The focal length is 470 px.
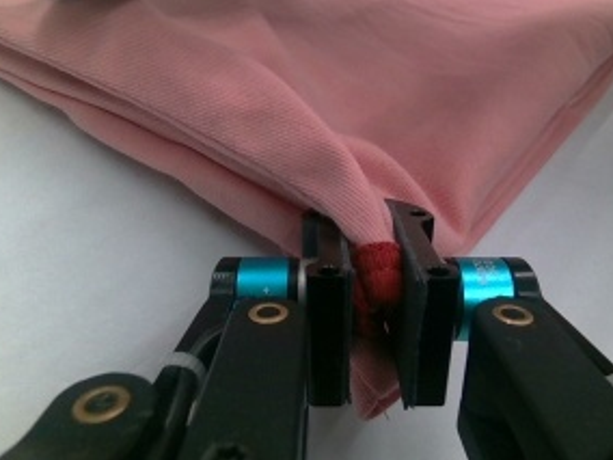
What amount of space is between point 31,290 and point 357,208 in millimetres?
74

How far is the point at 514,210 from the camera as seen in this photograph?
0.152m

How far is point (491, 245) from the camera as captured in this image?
13.6 centimetres

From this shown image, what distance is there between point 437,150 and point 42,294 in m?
0.117

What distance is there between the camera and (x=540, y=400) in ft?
0.178

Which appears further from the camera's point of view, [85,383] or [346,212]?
[346,212]

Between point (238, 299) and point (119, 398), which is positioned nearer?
point (119, 398)

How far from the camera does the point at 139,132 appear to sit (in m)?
0.112

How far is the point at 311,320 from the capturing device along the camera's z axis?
81 mm

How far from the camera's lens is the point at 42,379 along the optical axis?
9.3cm

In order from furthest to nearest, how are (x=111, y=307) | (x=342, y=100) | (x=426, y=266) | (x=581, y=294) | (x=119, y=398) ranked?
(x=342, y=100) > (x=581, y=294) > (x=111, y=307) > (x=426, y=266) > (x=119, y=398)

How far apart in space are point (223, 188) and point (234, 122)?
1.5 cm

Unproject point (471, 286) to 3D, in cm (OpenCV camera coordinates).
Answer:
(2.9, 1.0, 8.1)

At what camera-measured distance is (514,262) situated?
0.084m

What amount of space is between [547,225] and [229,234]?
0.343 feet

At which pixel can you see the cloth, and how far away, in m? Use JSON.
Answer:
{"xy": [329, 76], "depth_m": 0.170}

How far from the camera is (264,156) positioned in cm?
9.7

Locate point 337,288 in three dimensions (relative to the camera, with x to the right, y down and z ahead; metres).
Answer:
(0.005, 0.010, 0.079)
